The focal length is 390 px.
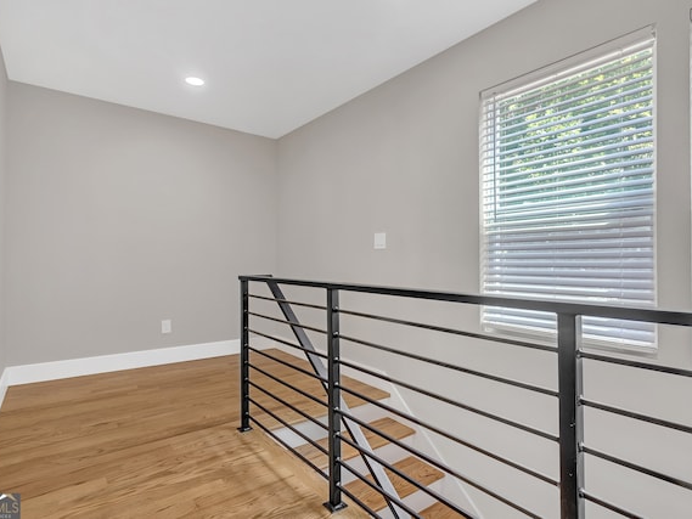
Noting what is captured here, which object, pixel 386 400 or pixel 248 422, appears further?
pixel 386 400

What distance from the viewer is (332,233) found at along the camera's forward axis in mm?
3679

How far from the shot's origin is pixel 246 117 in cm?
380

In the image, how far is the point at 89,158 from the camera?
337cm

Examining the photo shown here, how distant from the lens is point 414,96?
2.89 m

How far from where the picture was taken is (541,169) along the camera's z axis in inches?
87.0

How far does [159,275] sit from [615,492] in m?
3.70

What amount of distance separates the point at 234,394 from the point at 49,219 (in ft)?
6.97

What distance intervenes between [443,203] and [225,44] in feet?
5.79

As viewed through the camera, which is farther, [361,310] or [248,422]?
[361,310]

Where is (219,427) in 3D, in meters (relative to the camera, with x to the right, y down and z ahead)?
(-0.77, 1.02, 2.37)

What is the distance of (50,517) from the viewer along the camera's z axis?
5.10 ft

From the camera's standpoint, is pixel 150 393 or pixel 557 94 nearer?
pixel 557 94

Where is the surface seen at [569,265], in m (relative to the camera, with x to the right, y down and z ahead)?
(1.16, 0.03, 2.09)

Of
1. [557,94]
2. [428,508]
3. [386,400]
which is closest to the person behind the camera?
[557,94]

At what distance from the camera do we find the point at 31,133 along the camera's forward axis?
3112mm

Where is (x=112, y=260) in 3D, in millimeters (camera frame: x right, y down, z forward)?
(-2109, 11, 3486)

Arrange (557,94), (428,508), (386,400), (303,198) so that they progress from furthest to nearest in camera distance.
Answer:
(303,198)
(386,400)
(428,508)
(557,94)

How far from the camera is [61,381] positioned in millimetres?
3193

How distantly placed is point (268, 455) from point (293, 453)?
0.15m

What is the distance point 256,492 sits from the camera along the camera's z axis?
173cm

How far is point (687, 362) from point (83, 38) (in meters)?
3.65

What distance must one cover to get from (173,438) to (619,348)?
237 centimetres
